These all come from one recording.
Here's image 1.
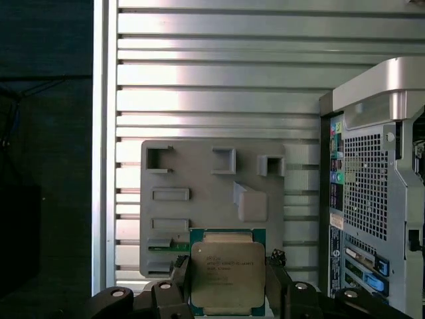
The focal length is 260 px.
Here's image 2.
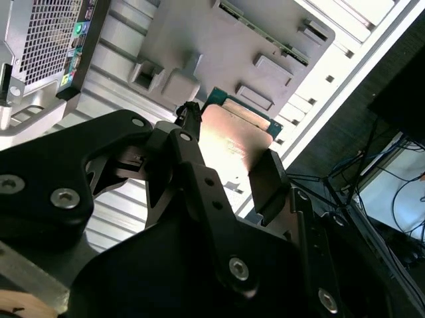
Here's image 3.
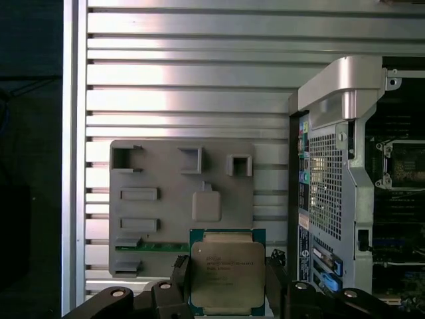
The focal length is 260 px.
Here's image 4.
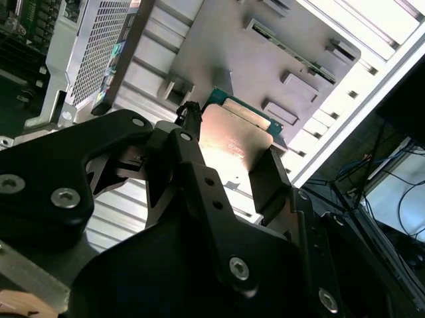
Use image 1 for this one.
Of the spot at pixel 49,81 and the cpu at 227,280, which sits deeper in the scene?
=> the spot at pixel 49,81
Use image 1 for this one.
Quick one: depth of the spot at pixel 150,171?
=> around 36.1 centimeters
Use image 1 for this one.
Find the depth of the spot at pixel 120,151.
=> around 40.7 centimeters
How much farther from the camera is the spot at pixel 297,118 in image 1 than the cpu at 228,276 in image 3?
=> 25.5 centimeters
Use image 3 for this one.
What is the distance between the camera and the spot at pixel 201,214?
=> around 26.1 centimeters
